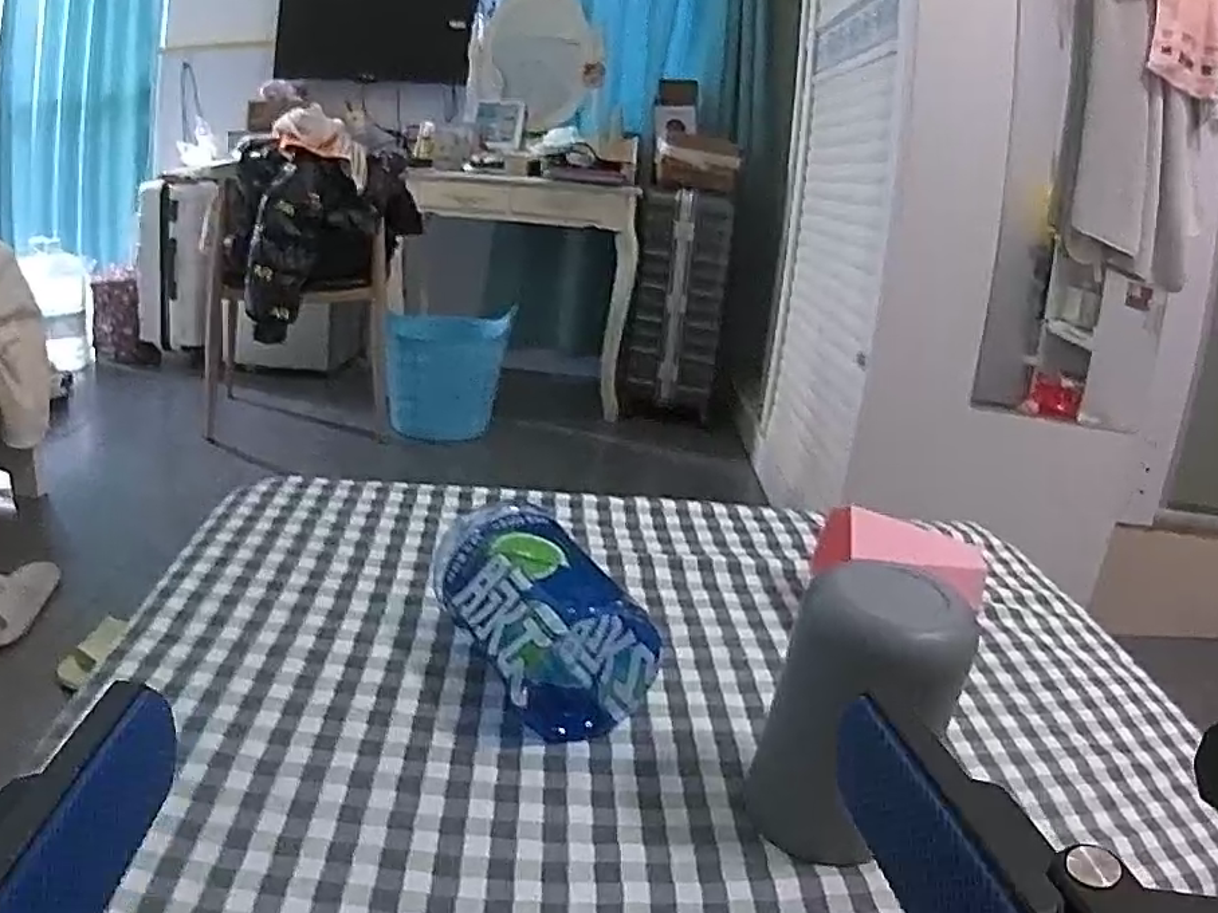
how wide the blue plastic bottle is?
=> About 6.3 centimetres
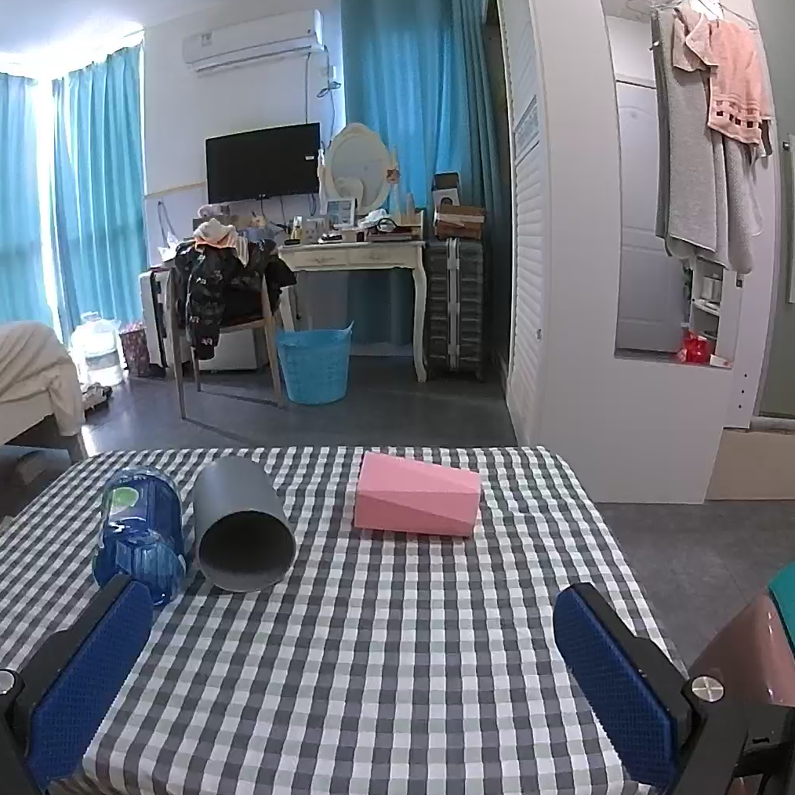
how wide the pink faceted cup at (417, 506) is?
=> About 5.7 centimetres
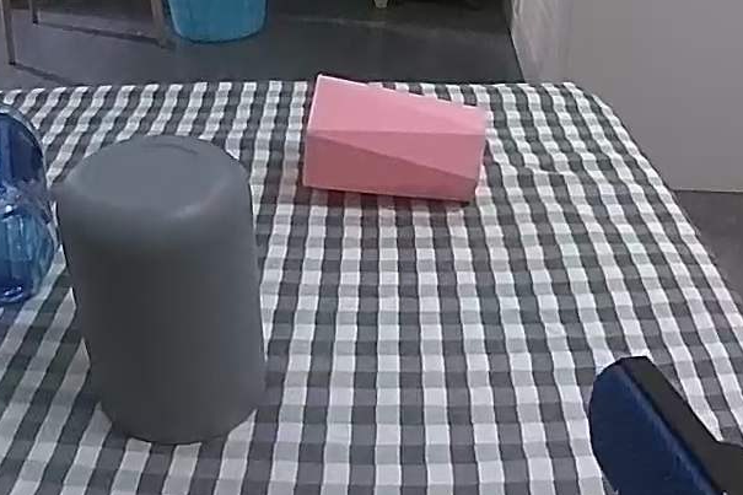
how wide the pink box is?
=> About 5.9 centimetres
